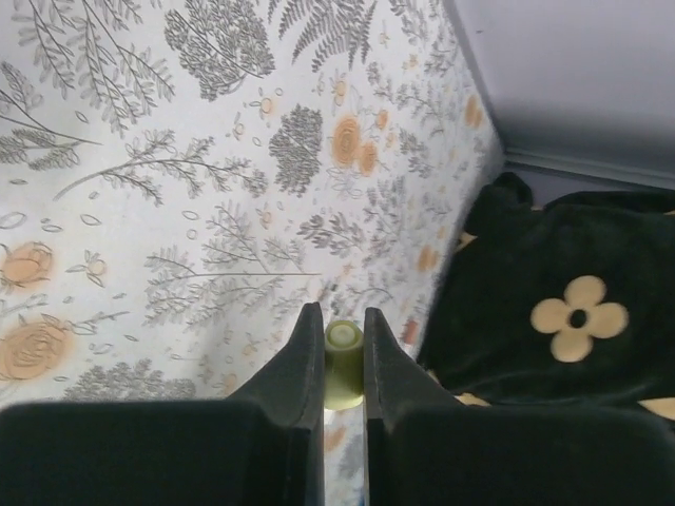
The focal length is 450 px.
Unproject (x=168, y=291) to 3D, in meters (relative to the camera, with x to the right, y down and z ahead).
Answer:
(-0.094, 0.021, 0.254)

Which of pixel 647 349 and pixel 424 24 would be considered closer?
pixel 424 24

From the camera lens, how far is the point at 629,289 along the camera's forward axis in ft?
1.784

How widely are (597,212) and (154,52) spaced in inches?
24.07

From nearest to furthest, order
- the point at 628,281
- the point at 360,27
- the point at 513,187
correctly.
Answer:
the point at 360,27 < the point at 628,281 < the point at 513,187

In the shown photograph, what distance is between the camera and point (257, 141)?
282 millimetres

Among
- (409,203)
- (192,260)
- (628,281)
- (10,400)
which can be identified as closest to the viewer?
(10,400)

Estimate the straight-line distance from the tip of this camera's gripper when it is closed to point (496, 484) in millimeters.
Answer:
119

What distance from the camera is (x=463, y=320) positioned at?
63.1cm

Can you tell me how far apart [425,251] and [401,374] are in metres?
0.501

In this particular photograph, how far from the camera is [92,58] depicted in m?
0.190

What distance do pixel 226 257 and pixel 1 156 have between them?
0.434 feet

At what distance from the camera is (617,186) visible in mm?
739

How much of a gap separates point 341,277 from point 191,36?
0.241 meters

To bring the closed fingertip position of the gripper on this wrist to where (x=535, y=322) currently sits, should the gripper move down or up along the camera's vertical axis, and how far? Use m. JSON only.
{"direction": "down", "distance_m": 0.070}

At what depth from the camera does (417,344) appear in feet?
2.145

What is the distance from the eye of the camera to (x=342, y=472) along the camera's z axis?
0.546 m

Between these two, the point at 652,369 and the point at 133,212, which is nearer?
the point at 133,212

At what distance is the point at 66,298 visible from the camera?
0.208m

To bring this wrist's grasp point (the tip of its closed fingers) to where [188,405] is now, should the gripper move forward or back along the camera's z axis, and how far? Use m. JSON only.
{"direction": "back", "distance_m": 0.114}

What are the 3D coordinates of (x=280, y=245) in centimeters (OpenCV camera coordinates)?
(-4.1, -0.6, 32.7)

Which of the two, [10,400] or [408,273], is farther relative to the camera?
[408,273]

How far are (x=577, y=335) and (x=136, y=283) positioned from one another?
0.525m

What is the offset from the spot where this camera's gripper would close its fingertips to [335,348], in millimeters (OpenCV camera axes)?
(-4, 2, -43)

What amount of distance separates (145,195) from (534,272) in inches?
20.35

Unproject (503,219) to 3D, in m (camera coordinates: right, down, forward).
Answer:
(0.242, -0.048, 0.651)

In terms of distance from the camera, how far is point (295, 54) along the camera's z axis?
288mm
